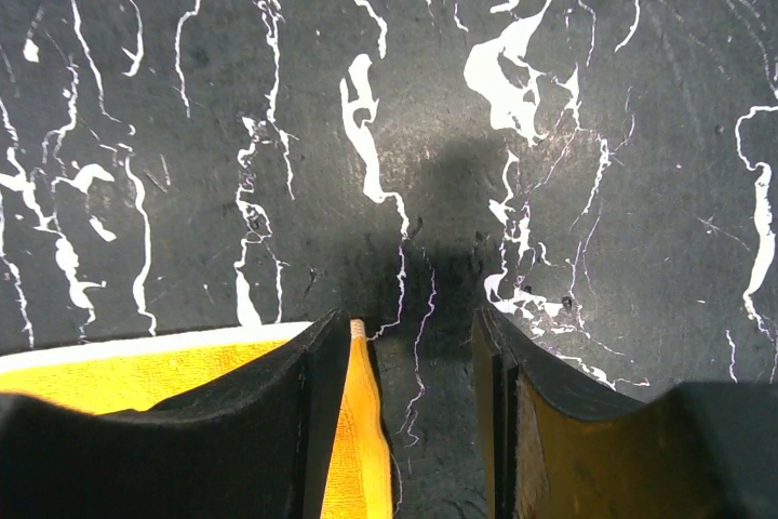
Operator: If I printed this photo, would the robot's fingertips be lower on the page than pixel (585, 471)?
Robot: no
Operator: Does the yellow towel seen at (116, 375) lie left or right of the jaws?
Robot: left
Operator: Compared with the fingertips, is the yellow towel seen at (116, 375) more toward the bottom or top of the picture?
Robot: bottom
